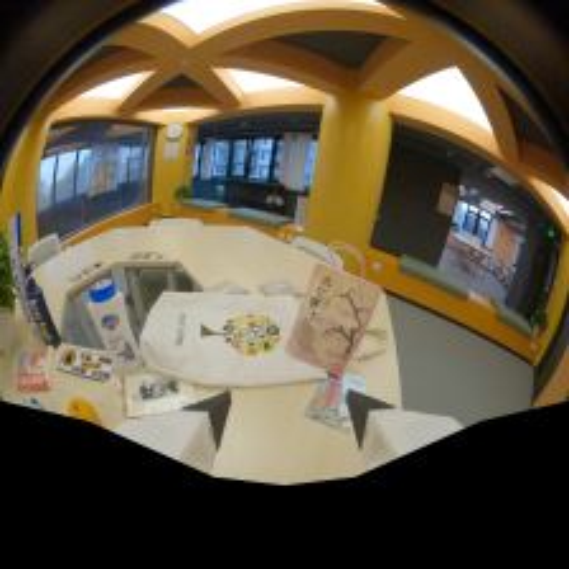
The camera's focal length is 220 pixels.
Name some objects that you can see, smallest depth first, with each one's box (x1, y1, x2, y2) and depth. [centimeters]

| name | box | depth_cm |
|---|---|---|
| white bottle with blue cap | [86, 279, 142, 373] | 29.3 |
| colorful booklet | [124, 371, 198, 417] | 33.1 |
| colorful booklet | [305, 373, 366, 432] | 39.1 |
| pink paper gift bag | [284, 241, 381, 376] | 45.7 |
| white canvas tote bag | [140, 292, 325, 386] | 48.9 |
| white chair | [292, 236, 343, 269] | 129.5 |
| round wall clock | [165, 122, 183, 140] | 323.2 |
| green plant | [173, 185, 193, 201] | 395.1 |

